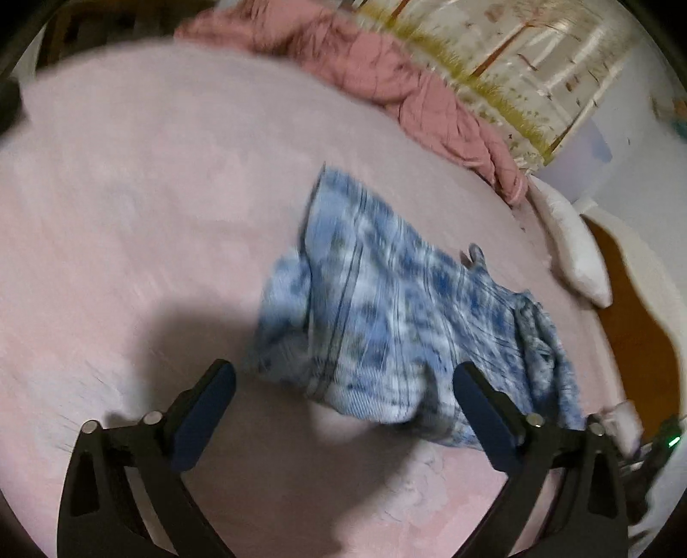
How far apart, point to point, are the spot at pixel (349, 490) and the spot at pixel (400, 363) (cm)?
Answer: 6.9
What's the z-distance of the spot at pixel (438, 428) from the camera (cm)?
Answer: 11.3
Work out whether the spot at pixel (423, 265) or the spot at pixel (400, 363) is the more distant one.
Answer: spot at pixel (423, 265)
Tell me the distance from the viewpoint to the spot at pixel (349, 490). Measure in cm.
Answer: 9.8
